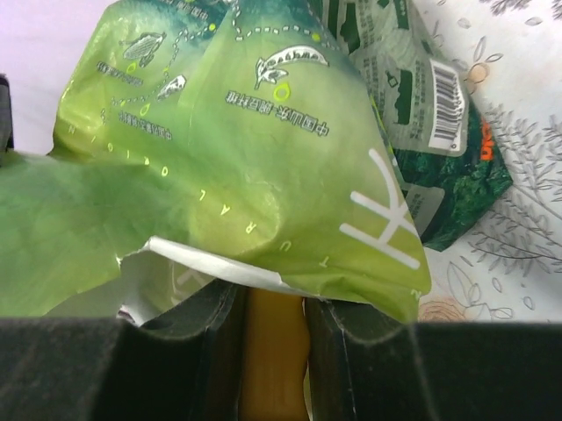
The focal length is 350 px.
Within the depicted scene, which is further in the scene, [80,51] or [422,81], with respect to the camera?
[80,51]

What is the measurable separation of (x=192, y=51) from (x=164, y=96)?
2.1 cm

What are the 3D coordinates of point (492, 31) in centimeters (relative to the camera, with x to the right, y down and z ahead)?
(10.3, -8.9, 16.6)

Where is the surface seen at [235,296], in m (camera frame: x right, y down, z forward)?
(-0.013, 0.022, 0.095)

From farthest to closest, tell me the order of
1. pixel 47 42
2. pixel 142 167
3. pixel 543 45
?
pixel 47 42
pixel 543 45
pixel 142 167

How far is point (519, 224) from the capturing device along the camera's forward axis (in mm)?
165

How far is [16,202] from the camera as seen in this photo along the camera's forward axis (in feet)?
0.361

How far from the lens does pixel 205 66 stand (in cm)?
11.7

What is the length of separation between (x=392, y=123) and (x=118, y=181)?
112mm

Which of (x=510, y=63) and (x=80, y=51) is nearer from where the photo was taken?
(x=510, y=63)

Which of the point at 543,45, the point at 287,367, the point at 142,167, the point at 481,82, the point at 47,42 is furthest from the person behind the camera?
the point at 47,42

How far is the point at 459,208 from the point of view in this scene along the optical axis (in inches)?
6.24

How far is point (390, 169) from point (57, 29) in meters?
0.669

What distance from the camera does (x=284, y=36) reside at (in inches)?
4.29

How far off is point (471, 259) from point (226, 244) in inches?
5.86

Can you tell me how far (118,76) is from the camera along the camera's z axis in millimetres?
146

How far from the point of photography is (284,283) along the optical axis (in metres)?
0.090

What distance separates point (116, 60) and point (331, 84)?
3.95 inches

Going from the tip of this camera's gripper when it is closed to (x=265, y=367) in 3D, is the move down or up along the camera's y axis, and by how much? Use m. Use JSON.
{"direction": "down", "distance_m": 0.024}

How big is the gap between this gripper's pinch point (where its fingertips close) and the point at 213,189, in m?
0.053

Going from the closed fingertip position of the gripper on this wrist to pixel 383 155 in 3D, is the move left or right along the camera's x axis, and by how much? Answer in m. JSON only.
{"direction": "right", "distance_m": 0.032}

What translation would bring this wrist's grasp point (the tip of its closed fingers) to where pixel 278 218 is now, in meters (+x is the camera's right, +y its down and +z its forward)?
(0.001, -0.018, -0.057)

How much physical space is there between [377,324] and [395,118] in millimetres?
102

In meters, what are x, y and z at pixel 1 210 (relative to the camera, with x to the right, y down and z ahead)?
(-0.088, -0.001, 0.107)

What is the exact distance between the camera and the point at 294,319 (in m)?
0.106

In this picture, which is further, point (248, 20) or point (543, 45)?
point (543, 45)

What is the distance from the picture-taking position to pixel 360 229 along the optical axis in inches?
3.88
